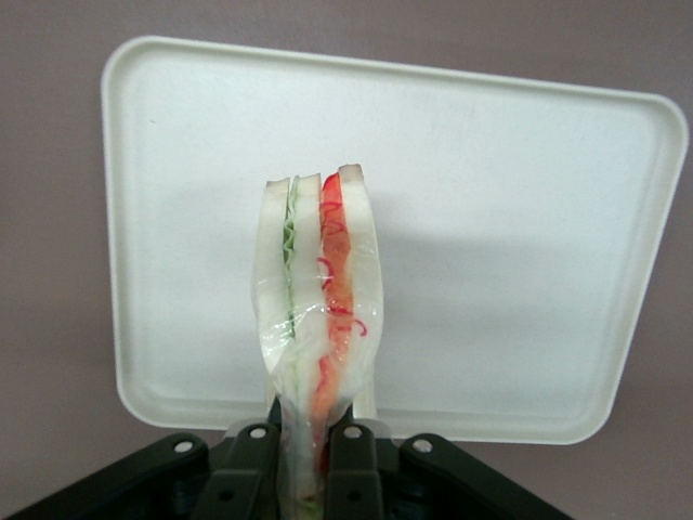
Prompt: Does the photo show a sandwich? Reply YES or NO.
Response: YES

